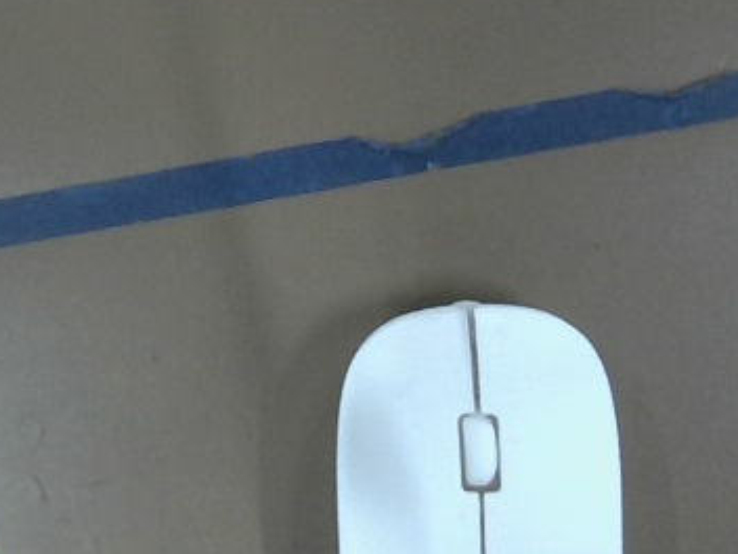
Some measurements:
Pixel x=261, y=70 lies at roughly 196 mm from the camera.
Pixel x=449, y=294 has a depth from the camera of 207 mm.
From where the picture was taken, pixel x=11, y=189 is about 200 mm away.
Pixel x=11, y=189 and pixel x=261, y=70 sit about 58 mm from each other.
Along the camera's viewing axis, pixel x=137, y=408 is 211 mm out.
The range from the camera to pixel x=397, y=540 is 195 mm.
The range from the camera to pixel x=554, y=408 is 193 mm.
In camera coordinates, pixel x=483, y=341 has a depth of 193 mm.
